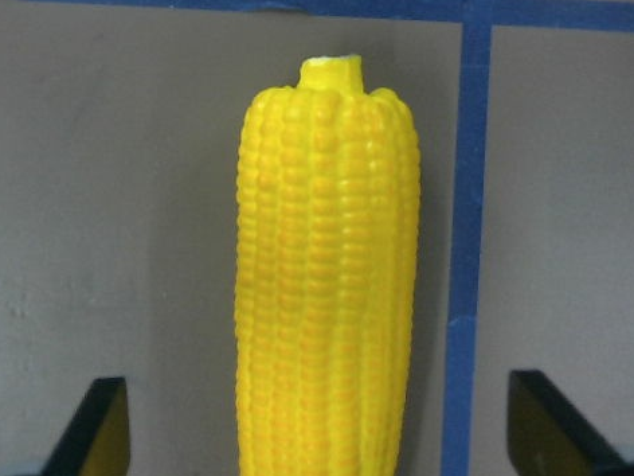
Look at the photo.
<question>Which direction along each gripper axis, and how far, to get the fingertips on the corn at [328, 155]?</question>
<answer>right 3 mm, then up 60 mm, then forward 1 mm</answer>
